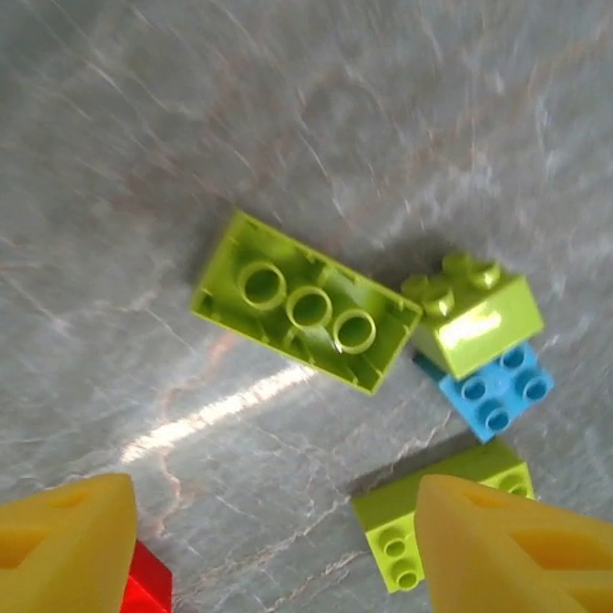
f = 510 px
Input: Supposing the image were spun a quarter turn twice, would the light blue brick seen at column 496, row 388 lie to the right or left of the long lime brick seen at column 303, row 303?
Output: left
Input: From the camera's view, if a tape measure were pulled out from the light blue brick seen at column 496, row 388 to reach the gripper, which way would it extend, right or left?
Output: left
Input: If this photo were flipped vertically, which side of the small lime brick seen at column 474, row 313 would the long lime brick seen at column 303, row 303 appear on, left or right?
Output: left
Input: Moving the small lime brick seen at column 474, row 313 away from the photo's centre by pulling: which side is the puller on, right or left?
Output: right
